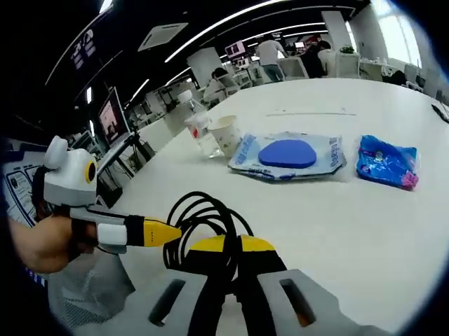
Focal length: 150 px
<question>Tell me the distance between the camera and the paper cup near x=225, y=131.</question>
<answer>That's 291 mm.</answer>
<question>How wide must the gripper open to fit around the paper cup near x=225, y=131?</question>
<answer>Looks like 54 mm.</answer>
